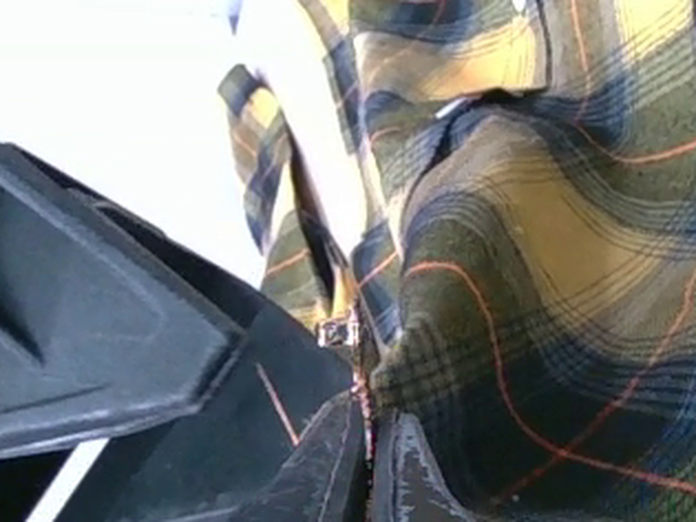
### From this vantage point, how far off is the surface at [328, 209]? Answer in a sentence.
Along the camera's viewing axis, the surface at [328, 209] is 670 millimetres out.

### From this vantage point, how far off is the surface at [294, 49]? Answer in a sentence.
Along the camera's viewing axis, the surface at [294, 49] is 740 millimetres out.

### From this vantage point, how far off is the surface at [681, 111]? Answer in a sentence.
Along the camera's viewing axis, the surface at [681, 111] is 302 millimetres out.

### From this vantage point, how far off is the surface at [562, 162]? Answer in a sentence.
Along the camera's viewing axis, the surface at [562, 162] is 297 millimetres out.

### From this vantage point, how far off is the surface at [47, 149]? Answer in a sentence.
Along the camera's viewing axis, the surface at [47, 149] is 855 millimetres out.

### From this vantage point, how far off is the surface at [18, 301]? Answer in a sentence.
Along the camera's viewing axis, the surface at [18, 301] is 170 millimetres out.

